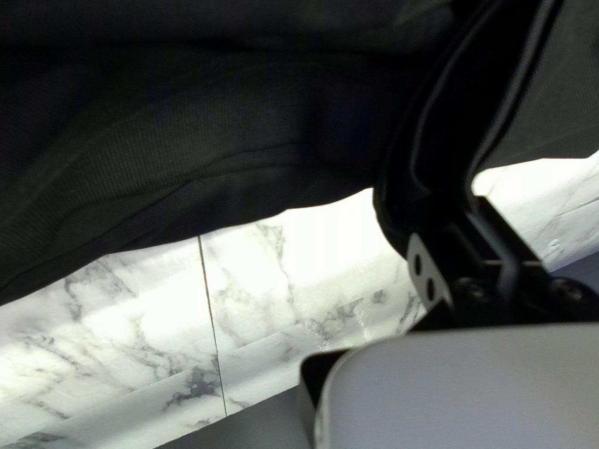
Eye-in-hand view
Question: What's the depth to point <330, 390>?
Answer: That's 7.3 cm.

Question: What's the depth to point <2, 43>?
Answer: That's 8.8 cm.

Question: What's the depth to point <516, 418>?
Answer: That's 6.6 cm.

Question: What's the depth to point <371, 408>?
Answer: That's 6.8 cm.

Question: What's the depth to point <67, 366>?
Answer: That's 26.2 cm.

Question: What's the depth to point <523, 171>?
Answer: That's 33.3 cm.

